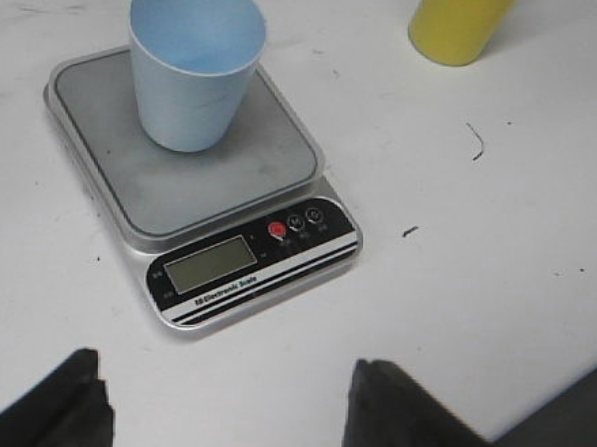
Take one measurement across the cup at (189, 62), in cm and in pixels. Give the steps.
Physical size: about 6.8 cm
Opposite edges: (132, 62), (257, 62)
Size in pixels = 257 - 132 = 125 px
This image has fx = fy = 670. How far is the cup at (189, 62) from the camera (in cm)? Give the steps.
Distance from the camera = focal length * physical size / size in pixels = 670 * 6.8 / 125 = 36.4 cm
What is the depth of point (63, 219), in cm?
42.3
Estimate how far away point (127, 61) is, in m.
0.445
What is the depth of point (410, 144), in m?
0.508
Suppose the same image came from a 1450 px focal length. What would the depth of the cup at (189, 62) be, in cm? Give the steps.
Distance from the camera = focal length * physical size / size in pixels = 1450 * 6.8 / 125 = 78.9 cm
